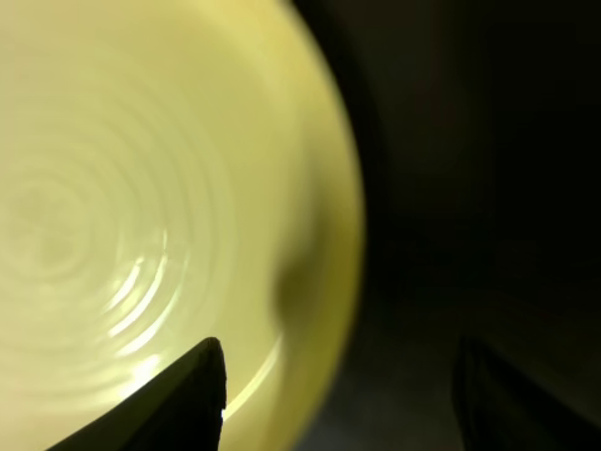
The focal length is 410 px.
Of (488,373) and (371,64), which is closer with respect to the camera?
(488,373)

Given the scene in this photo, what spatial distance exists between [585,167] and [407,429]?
0.098 meters

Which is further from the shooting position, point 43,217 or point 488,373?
point 43,217

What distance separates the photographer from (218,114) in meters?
0.118

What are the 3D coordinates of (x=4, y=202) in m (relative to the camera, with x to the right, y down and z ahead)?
(-0.086, -0.007, 0.125)

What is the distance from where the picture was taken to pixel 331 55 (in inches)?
4.65

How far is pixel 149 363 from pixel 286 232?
0.190 ft

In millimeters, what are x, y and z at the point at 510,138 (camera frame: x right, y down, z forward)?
(63, -26, 118)

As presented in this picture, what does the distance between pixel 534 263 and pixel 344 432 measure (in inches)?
3.12

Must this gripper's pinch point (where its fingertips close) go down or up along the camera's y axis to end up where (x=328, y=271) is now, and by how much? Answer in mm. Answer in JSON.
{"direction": "up", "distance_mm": 21}

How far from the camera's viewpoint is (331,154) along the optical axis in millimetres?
119

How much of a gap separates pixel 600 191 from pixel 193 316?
130mm

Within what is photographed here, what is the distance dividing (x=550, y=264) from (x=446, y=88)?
6.3 cm

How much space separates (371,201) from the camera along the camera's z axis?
12.1 cm

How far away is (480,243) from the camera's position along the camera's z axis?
0.120 m

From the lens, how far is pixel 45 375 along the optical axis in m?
0.128

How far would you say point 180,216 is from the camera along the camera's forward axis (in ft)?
0.402

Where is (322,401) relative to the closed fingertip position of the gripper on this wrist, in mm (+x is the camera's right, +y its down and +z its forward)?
(0, 20, 31)

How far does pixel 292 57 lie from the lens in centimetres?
11.7

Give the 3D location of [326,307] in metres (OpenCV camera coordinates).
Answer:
(0.008, 0.025, 0.123)

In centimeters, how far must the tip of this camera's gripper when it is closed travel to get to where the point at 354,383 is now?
3.5

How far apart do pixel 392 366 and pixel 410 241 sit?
0.039m

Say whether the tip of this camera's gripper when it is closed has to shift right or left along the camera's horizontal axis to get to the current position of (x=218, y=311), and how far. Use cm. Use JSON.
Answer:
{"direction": "left", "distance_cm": 3.2}

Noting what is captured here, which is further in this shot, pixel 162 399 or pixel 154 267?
pixel 154 267

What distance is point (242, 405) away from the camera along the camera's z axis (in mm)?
127
